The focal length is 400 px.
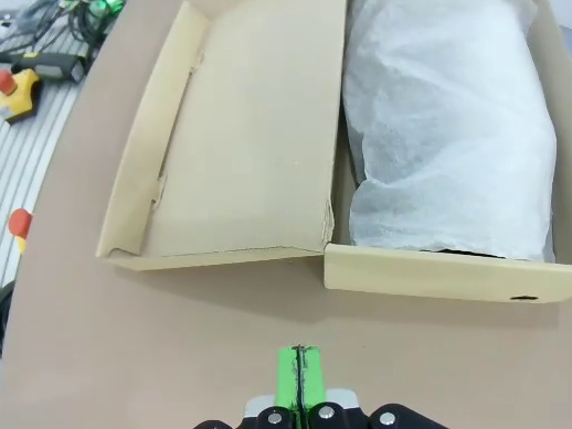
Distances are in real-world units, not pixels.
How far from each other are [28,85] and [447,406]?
0.814 meters

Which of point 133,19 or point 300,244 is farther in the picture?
point 133,19

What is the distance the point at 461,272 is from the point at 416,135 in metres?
0.108

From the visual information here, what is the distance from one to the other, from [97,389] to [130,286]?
10.7 centimetres

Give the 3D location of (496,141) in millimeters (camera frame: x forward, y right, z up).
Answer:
(250, 145, 52)

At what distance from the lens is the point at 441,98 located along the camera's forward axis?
0.287 meters

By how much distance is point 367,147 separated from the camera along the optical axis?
1.010 feet

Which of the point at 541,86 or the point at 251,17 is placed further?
the point at 251,17

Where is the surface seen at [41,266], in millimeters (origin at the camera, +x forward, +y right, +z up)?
(379, -267, -53)

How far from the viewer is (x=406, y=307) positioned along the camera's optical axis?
0.331 metres

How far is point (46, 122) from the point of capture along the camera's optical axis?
63.5 centimetres

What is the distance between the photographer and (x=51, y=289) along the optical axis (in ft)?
1.211

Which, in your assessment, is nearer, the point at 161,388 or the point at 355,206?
the point at 355,206

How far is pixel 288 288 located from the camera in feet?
1.140

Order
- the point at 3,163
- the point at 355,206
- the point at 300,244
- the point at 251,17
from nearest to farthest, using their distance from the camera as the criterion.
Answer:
the point at 300,244 → the point at 355,206 → the point at 251,17 → the point at 3,163

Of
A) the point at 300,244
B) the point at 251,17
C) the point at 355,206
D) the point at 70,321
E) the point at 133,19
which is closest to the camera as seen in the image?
the point at 300,244

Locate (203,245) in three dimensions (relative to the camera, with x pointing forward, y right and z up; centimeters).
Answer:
(31.0, -6.5, -2.4)

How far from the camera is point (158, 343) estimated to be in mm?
340

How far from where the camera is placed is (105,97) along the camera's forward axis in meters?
0.455

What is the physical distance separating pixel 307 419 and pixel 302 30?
313 millimetres

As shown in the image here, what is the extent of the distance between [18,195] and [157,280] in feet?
1.341

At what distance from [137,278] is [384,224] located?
236mm

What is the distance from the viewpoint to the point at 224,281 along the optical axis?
35.5cm
